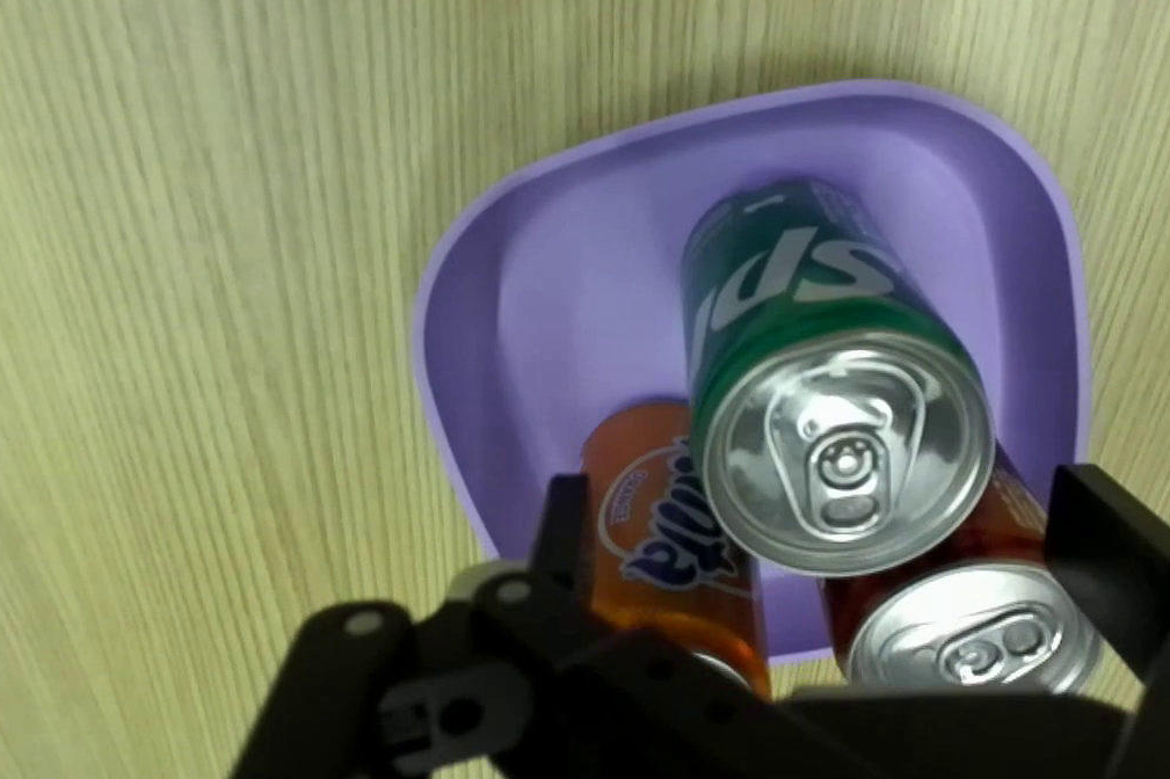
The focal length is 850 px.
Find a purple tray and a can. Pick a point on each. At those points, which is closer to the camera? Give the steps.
Purple tray: at (547, 332), depth ≈ 26.2 cm
Can: at (842, 442), depth ≈ 15.3 cm
Depths: 15.3 < 26.2
Answer: can
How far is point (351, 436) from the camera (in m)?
0.28
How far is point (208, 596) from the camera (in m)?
0.32
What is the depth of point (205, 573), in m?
0.32
